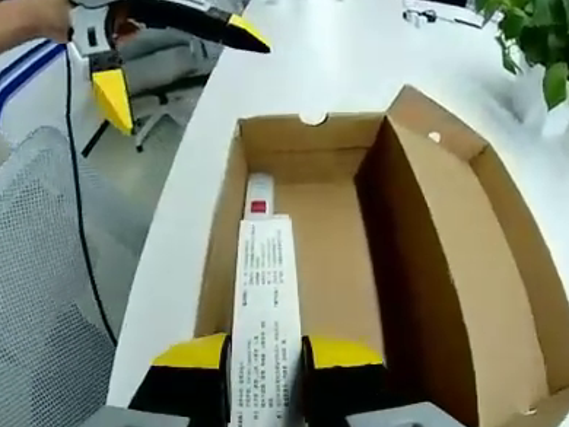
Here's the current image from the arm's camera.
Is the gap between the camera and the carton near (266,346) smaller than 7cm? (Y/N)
N
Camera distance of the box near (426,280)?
20.1cm
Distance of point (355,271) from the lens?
27.6cm
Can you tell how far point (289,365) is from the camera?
10.5cm
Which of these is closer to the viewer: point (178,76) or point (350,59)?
point (350,59)
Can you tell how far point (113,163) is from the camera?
160.3cm
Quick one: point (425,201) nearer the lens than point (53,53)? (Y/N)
Y
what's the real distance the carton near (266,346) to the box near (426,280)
14.2cm
